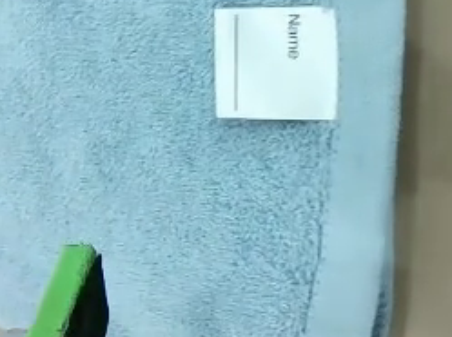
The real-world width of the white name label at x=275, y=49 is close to 0.035 metres.
